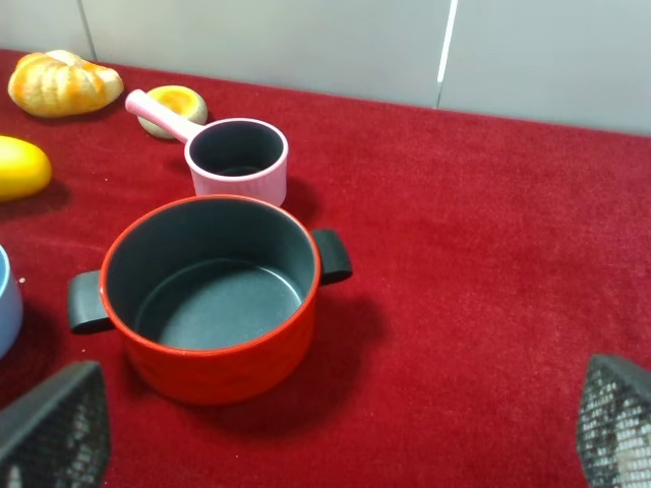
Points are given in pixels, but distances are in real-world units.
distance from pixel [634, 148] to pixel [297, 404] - 0.44m
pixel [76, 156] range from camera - 0.59m
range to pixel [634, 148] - 0.63m
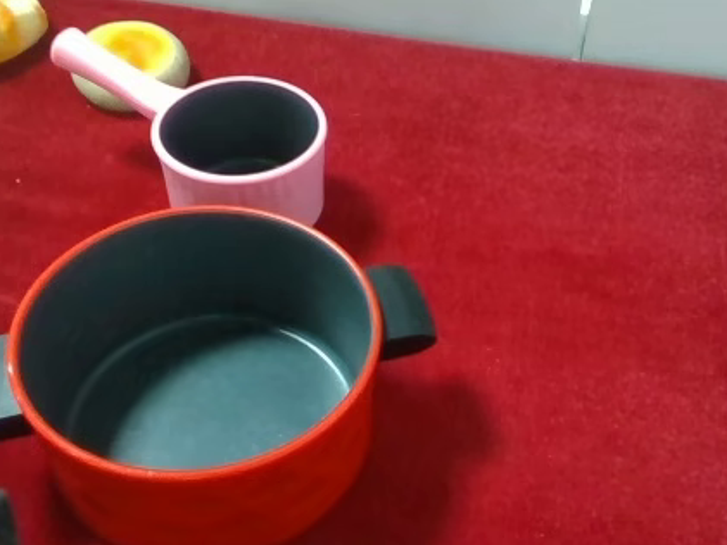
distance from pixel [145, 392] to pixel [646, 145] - 0.32m
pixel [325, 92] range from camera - 0.64m
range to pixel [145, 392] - 0.47m
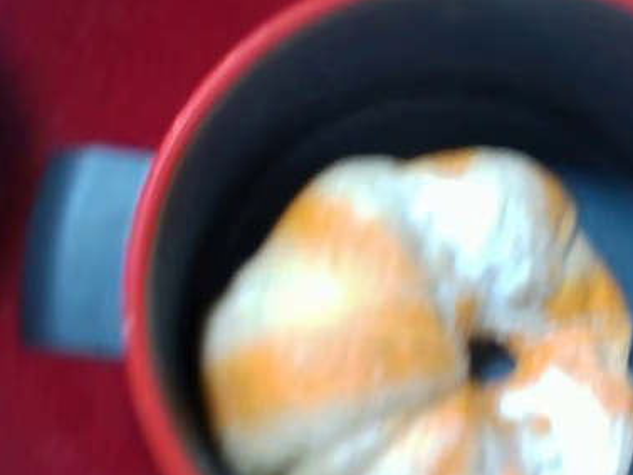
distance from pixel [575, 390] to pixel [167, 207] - 0.11m
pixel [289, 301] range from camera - 0.22m
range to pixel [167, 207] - 0.21m
